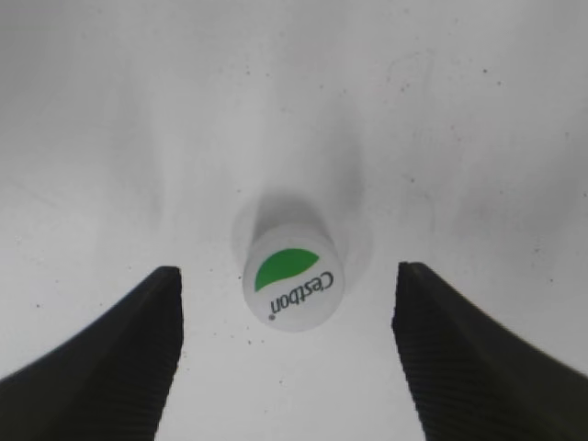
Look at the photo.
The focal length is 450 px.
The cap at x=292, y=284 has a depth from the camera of 130 mm.
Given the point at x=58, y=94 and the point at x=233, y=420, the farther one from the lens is the point at x=233, y=420.
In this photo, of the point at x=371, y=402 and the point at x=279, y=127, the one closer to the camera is the point at x=279, y=127.
